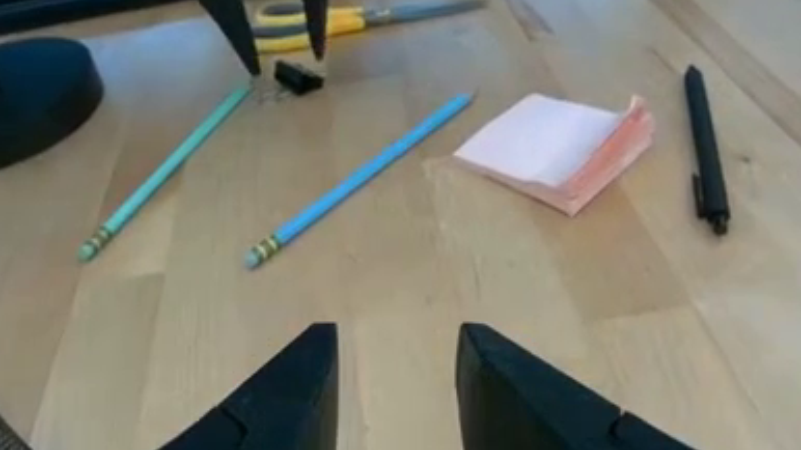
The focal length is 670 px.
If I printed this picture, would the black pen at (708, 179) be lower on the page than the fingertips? no
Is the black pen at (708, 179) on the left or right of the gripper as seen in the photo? right
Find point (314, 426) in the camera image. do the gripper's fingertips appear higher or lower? higher
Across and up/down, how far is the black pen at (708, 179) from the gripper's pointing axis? 167 mm right and 28 mm down
